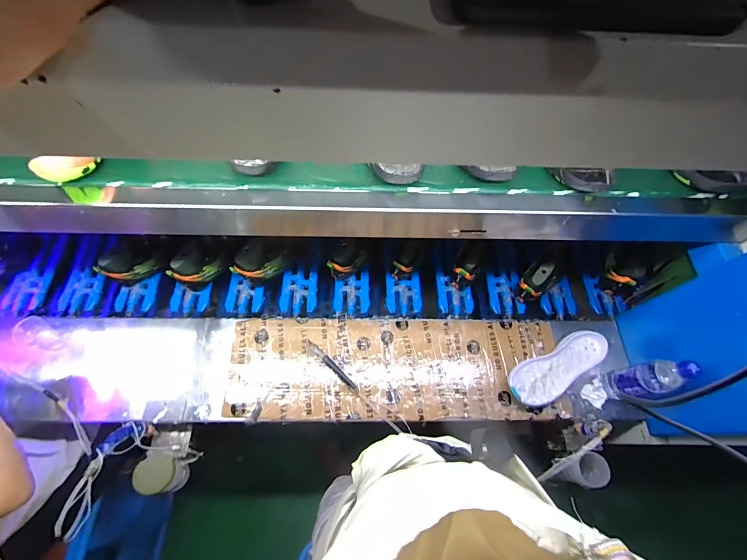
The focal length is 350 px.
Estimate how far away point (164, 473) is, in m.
0.723
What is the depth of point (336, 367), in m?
0.803
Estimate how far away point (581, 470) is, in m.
0.809
